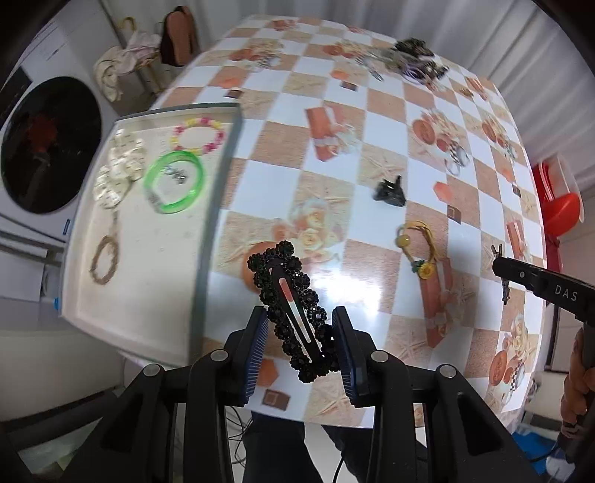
Hey, how wide's the black beaded hair clip in centimeters? Number only.
2.6
How far off is the white tray from whoever took this picture in centimeters? Number only.
20.3
What is the depth value of the black beaded hair clip in centimeters? Number only.
12.0
distance from the white tray at (149, 311) to the black beaded hair clip at (294, 311) in centimeters? Number only.
18.1
